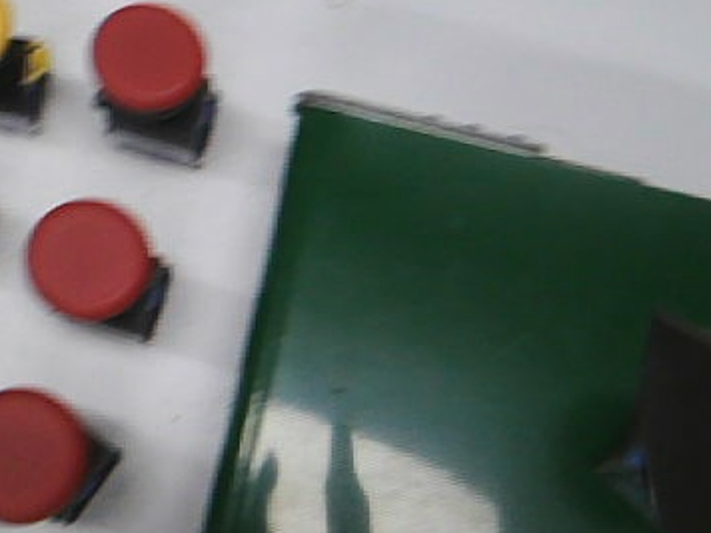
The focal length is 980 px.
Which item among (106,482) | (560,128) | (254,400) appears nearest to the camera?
(254,400)

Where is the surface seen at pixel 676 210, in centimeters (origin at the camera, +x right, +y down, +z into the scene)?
(10.1, -1.8, 31.7)

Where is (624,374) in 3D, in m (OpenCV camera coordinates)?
(0.080, 0.032, 0.307)

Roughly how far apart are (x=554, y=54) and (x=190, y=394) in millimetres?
197

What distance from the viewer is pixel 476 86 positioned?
39.1cm

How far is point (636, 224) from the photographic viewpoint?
1.035ft

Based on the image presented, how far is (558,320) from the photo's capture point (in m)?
0.31

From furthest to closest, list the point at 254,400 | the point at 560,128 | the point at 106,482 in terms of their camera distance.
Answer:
the point at 560,128, the point at 106,482, the point at 254,400

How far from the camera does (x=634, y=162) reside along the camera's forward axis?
1.284ft

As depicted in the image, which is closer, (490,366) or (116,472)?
(490,366)

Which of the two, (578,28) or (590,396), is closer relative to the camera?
(590,396)

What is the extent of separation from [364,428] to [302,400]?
0.065ft

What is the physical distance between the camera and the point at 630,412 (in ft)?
1.00

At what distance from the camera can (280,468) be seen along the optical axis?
289 mm

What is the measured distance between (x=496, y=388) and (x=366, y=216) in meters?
0.06

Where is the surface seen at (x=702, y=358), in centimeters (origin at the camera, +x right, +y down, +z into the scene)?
(3.2, 0.8, 9.6)

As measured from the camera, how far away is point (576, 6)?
40.4cm

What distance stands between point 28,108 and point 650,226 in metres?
0.22

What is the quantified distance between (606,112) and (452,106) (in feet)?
0.20

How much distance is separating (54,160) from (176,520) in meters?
0.14

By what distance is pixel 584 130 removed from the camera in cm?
39.2

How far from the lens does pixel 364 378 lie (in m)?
0.30

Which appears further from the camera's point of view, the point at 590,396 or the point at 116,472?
the point at 116,472
